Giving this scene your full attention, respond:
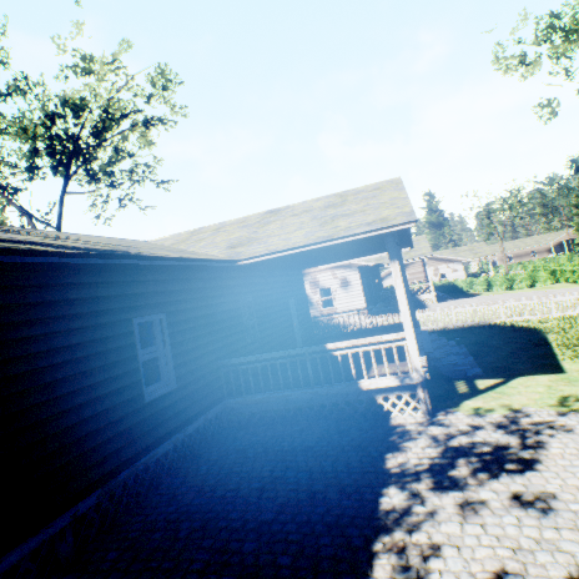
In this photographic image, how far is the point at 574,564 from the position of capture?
14.8ft

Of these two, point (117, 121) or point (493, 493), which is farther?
point (117, 121)

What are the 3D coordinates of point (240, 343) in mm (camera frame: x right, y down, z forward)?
(-1455, 1556, 12137)

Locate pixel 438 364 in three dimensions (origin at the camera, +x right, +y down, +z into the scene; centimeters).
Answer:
(439, 217, 1194)

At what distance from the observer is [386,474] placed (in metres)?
6.90

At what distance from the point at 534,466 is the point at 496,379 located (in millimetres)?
5023

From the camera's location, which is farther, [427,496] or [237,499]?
[237,499]

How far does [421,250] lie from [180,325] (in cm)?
3158

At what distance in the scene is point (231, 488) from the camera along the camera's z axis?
7.14 metres

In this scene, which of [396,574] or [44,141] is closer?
[396,574]

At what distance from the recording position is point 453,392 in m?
10.6

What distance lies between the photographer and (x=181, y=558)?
18.0ft

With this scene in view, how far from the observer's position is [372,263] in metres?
26.9

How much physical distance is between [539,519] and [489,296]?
1384 inches

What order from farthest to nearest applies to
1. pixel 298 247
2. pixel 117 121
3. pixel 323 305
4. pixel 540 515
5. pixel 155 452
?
pixel 323 305 > pixel 117 121 > pixel 298 247 > pixel 155 452 > pixel 540 515

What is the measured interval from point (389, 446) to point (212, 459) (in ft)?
11.7

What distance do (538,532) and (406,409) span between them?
472 cm

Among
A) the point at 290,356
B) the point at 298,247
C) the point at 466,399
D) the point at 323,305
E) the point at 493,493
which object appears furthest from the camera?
the point at 323,305

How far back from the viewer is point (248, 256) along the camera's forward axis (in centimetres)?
968

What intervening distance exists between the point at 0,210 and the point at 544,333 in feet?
109

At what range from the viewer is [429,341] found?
44.3 ft

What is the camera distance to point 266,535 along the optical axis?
5.70 metres

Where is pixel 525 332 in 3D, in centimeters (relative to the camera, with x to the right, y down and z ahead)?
(1040, 183, 1761)
